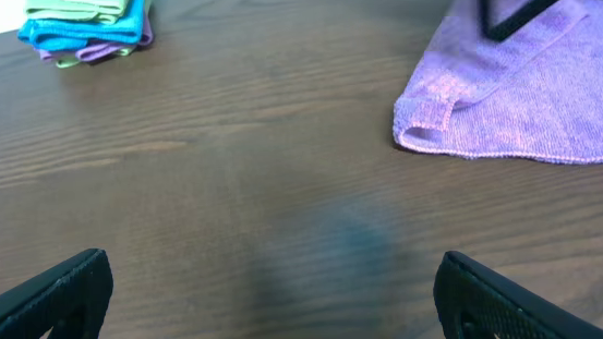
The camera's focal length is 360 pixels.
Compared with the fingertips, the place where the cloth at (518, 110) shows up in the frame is higher.
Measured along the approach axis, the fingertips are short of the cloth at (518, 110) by 201 mm.
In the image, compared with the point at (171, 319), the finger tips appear higher.
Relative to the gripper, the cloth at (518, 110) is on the right.
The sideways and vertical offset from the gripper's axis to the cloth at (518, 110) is 205 mm to the right and 31 mm down.
